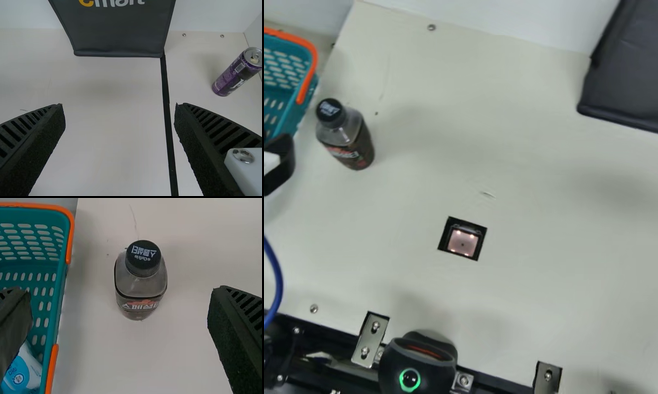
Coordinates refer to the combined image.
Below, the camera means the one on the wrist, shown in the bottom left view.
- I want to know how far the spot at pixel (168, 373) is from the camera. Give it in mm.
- 388 mm
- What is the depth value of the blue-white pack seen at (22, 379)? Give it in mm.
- 453 mm
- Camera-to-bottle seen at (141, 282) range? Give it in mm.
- 281 mm
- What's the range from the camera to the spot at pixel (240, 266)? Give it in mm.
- 452 mm
